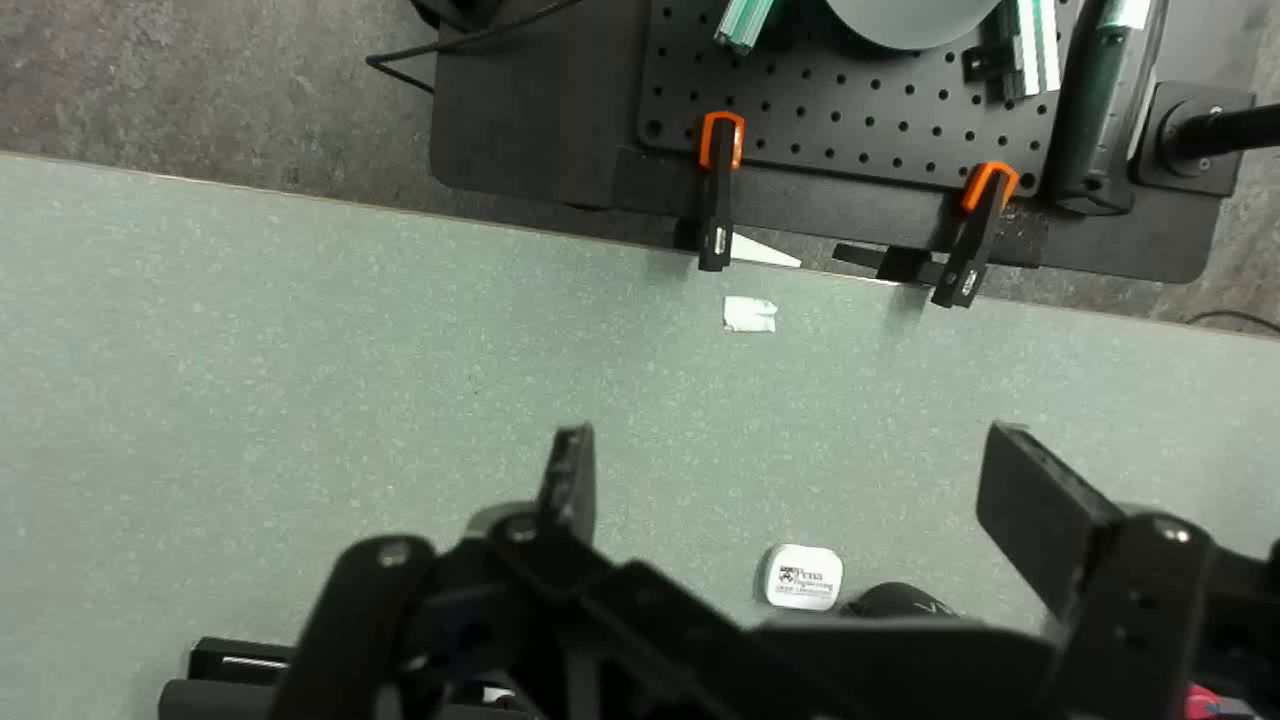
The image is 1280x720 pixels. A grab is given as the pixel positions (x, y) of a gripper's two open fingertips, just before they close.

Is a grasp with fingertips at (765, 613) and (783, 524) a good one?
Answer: Yes

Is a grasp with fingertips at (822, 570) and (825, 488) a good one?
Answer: No

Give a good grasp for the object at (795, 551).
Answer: [[752, 565], [846, 578]]

